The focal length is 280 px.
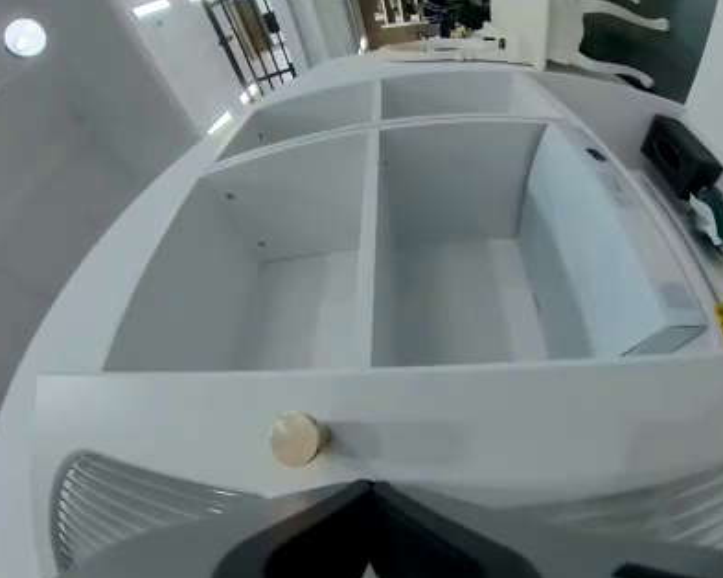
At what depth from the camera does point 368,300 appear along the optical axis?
8.71 inches

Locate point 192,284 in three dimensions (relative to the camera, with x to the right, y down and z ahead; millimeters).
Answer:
(-280, -16, 426)

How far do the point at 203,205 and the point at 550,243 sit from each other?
57.9 cm

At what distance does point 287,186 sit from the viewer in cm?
48.9

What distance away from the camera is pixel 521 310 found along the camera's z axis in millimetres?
445

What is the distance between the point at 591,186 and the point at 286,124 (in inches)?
25.84

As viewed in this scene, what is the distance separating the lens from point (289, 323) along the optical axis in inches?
20.84

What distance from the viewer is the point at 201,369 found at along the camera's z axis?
0.411 meters

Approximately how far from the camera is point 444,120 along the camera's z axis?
0.391 meters

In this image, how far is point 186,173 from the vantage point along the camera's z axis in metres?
1.219

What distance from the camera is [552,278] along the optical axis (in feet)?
1.228

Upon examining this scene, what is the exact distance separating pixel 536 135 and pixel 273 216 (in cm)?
47.6

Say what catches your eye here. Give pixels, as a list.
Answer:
- round knob [295, 440]
- cabinet door [547, 413]

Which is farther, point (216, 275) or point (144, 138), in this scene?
point (144, 138)

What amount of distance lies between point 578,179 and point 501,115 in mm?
168

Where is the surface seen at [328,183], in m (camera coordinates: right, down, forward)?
(-0.057, -0.184, 0.480)

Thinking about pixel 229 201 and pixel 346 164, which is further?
pixel 229 201

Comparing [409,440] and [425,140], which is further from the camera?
[425,140]
